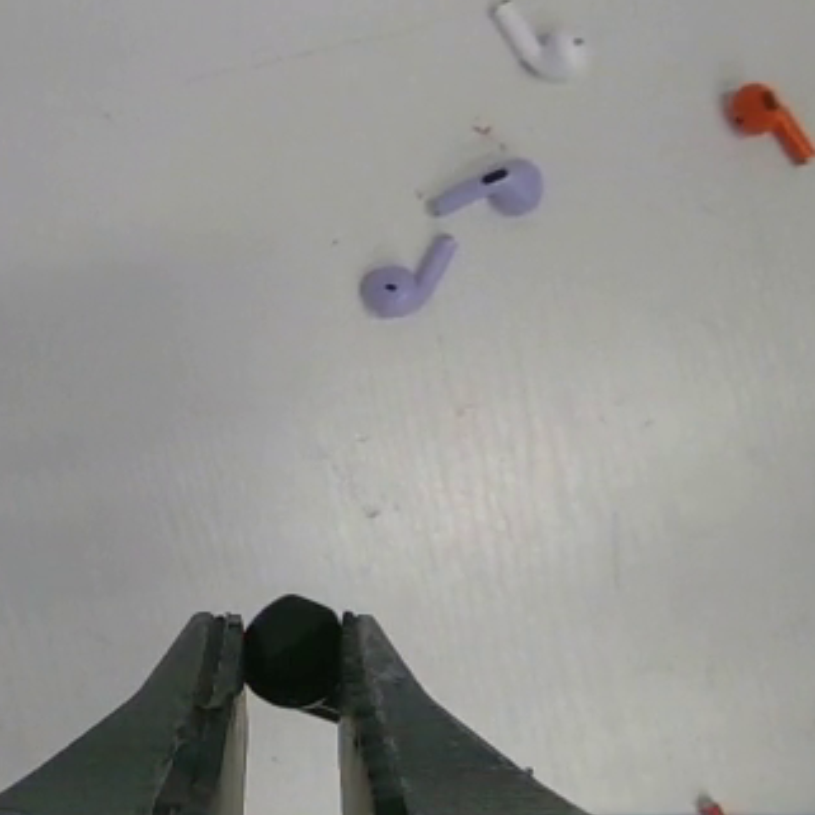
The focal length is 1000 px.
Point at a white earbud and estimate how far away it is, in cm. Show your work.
Pixel: (559, 57)
Opposite edges: (497, 25), (585, 69)
Apparent span = sqrt((585 - 497)**2 + (69 - 25)**2) = 98 px
Physical span ~ 3.0 cm
Depth = focal length * physical span / apparent span = 1000 * 3.0 / 98 = 30.6 cm
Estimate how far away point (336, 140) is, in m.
0.300
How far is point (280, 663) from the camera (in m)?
0.147
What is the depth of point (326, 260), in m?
0.302
